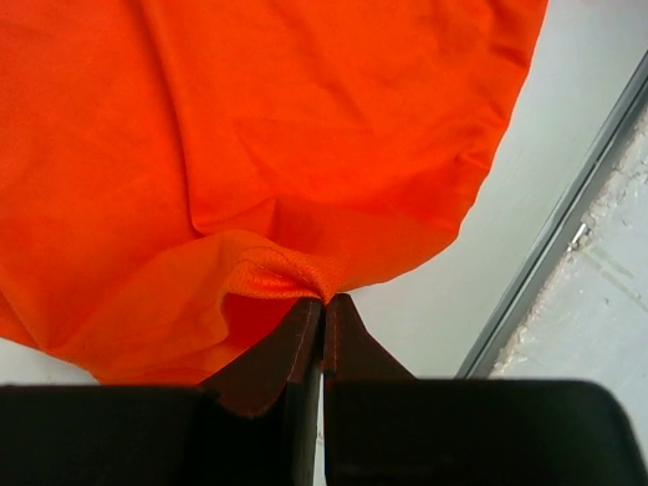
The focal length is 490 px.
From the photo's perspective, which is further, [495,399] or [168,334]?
[168,334]

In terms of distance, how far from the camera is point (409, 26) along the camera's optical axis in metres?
0.281

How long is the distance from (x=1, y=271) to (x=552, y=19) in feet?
1.158

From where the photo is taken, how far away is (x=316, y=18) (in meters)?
0.265

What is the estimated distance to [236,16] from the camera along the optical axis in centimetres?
25.5

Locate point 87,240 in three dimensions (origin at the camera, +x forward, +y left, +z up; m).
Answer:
(0.245, 0.117, 0.001)

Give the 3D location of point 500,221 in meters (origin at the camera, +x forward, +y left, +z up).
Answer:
(0.322, -0.119, 0.014)

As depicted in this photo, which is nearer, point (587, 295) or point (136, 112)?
point (136, 112)

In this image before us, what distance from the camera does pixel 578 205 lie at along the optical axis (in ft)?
1.105

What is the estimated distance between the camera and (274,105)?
26.7 centimetres

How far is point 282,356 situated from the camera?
0.309 feet

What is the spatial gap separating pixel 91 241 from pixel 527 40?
0.276 m

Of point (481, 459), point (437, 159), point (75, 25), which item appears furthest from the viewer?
point (437, 159)

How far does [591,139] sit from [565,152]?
24 mm

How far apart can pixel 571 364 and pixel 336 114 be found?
247 mm

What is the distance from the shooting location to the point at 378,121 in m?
0.281

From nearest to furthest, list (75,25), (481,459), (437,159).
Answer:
1. (481,459)
2. (75,25)
3. (437,159)

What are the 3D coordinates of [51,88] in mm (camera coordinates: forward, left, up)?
(236, 129, 73)

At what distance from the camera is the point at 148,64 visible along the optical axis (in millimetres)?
247

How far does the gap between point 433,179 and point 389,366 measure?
22.0cm

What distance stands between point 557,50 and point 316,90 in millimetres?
173

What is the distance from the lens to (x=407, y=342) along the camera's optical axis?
31.2 cm

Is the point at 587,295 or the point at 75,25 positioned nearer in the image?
the point at 75,25
